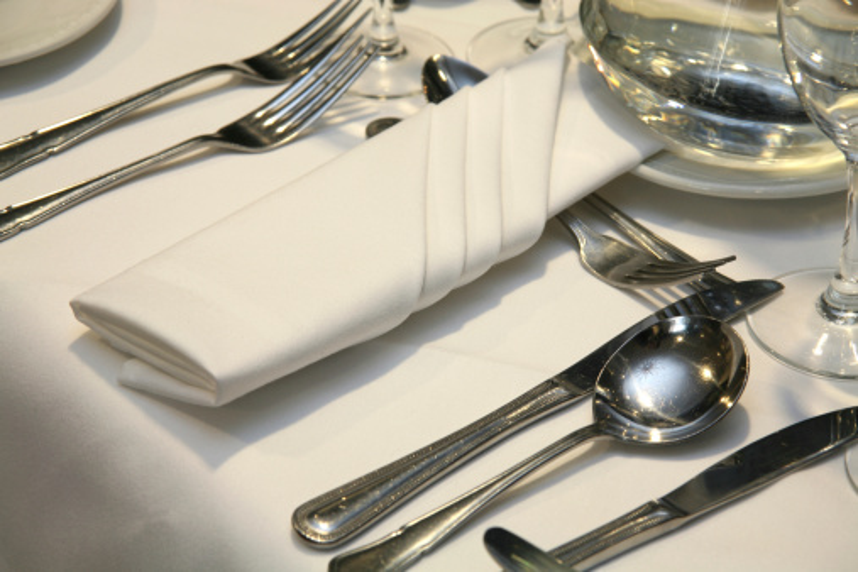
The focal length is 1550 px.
### Length of the round spoon bowl at pixel (x=671, y=381)?
It's about 2.4 inches long.

### Give your best guess for how wide the round spoon bowl at pixel (x=671, y=381) is.
It's about 1.7 inches across.

### Please estimate how far the folded white napkin at pixel (x=366, y=232) lies from the dinner knife at pixel (x=496, y=425).
They're about 3.9 inches apart.

### Guess how far the silver fork at pixel (x=630, y=259) is from the lens.
It's 25.0 inches away.

